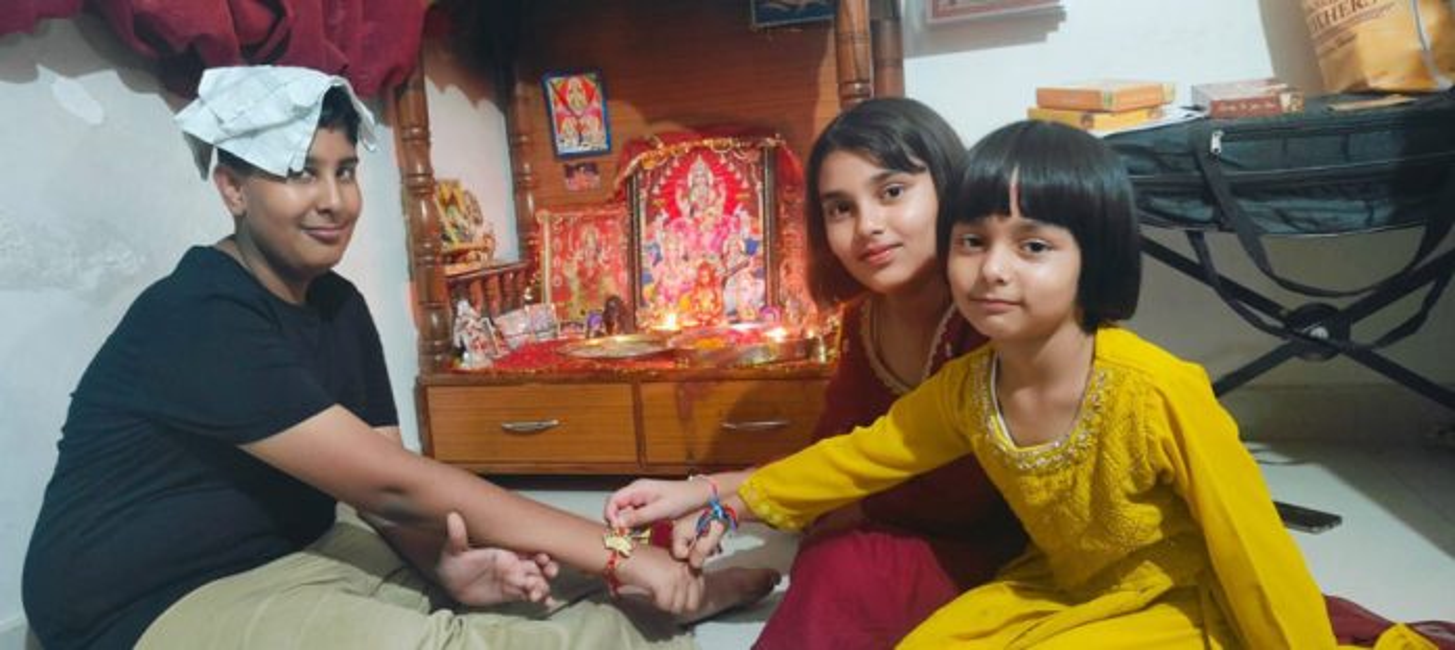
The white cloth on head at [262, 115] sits 131 centimetres from the camera.
